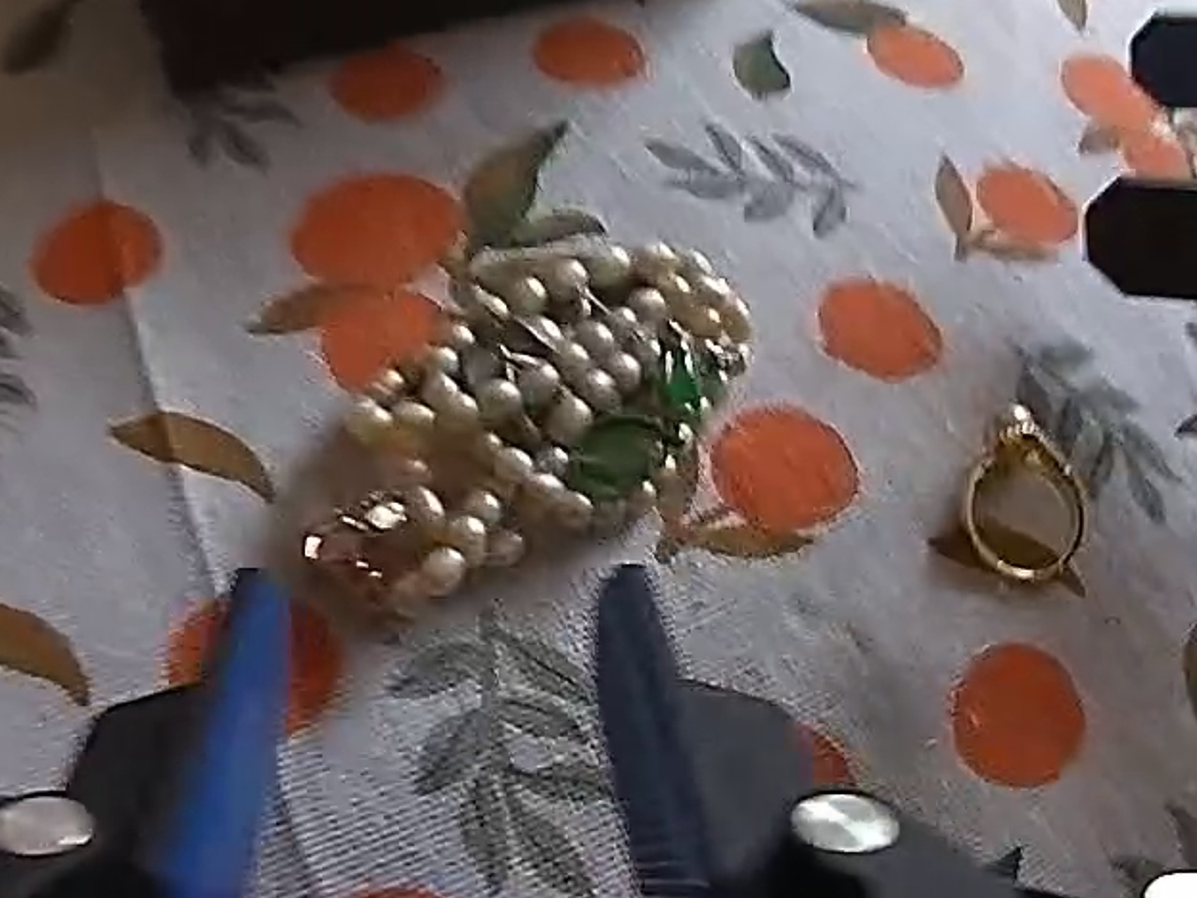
Query: Give your best guess for how wide the small pearl-and-metal brooch-like trinket located at (578, 375) is.
A) 0.017 m
B) 0.037 m
C) 0.008 m
D) 0.004 m
Result: B)
